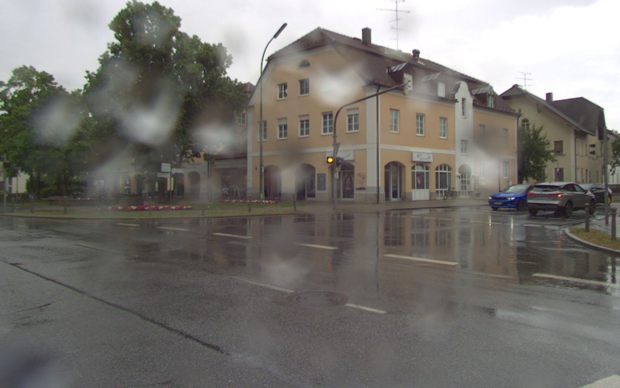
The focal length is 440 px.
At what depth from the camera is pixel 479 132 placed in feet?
124

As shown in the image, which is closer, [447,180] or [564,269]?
[447,180]

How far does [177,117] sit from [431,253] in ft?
68.5

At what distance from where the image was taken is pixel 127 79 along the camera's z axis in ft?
89.9

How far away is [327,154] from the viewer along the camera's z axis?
31.7 m

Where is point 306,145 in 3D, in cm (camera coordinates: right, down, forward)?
(-26, -365, 3318)

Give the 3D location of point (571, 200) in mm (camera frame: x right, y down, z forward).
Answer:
(11984, 284, 19583)

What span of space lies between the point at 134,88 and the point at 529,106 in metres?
48.6

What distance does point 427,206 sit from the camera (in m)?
30.0

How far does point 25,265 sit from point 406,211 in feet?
71.9

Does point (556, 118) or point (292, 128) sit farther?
point (556, 118)

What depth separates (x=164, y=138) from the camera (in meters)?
29.4

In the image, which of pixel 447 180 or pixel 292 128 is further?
pixel 447 180

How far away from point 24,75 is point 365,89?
41.4 m

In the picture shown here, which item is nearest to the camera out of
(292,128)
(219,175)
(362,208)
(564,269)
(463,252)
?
(362,208)

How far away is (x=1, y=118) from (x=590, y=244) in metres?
51.1

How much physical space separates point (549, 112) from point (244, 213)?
46379 millimetres

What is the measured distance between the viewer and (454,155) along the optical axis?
35.4 meters

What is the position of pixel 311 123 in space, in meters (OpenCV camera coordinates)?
(0.14, -5.22, 32.87)

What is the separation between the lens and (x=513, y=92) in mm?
56137

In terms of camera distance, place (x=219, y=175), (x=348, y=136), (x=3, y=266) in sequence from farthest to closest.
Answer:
(x=219, y=175), (x=348, y=136), (x=3, y=266)

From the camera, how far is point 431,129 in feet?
110

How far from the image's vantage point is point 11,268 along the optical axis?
7752 millimetres
